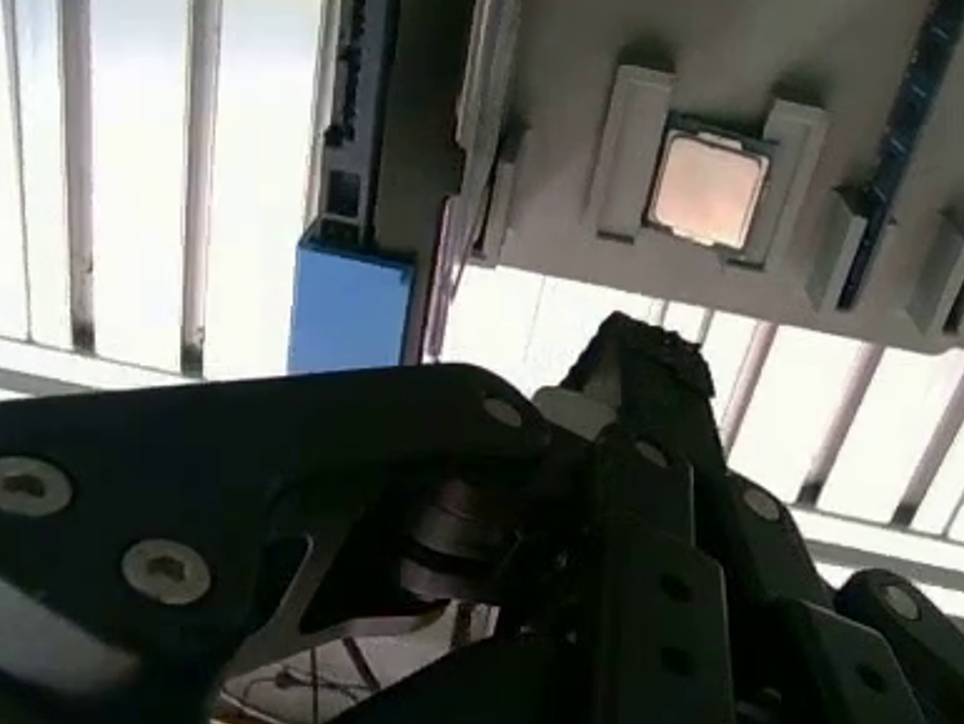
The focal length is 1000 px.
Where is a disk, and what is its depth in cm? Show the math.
Pixel: (351, 306)
Endpoints: (294, 307), (407, 316)
Size in pixels = √((407 - 294)² + (316 - 307)²) = 113 px
Real size ≈ 2.0 cm
Depth = focal length × real size / size in pixels = 1000 × 2.0 / 113 = 17.7 cm
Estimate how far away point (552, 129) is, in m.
0.307
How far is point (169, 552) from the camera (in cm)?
7.4
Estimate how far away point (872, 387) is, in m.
0.364
